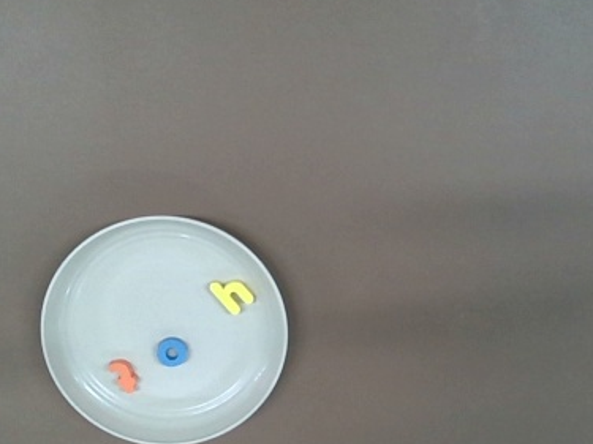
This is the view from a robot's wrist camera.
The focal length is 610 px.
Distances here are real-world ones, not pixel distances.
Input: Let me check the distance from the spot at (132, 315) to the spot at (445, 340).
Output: The straight-line distance between the spot at (132, 315) and the spot at (445, 340) is 26.7 centimetres.
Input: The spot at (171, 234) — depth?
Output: The depth at the spot at (171, 234) is 48.2 centimetres.
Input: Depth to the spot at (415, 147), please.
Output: The camera is separated from the spot at (415, 147) by 49.6 centimetres.
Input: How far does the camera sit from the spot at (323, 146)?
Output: The spot at (323, 146) is at a depth of 48.9 centimetres.
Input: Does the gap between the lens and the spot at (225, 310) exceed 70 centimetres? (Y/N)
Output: N
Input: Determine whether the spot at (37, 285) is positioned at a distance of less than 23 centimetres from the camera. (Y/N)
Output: N
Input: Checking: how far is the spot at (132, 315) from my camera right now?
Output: The spot at (132, 315) has a depth from the camera of 49.6 centimetres.
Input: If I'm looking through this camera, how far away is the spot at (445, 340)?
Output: In this image, the depth of the spot at (445, 340) is roughly 52.8 centimetres.
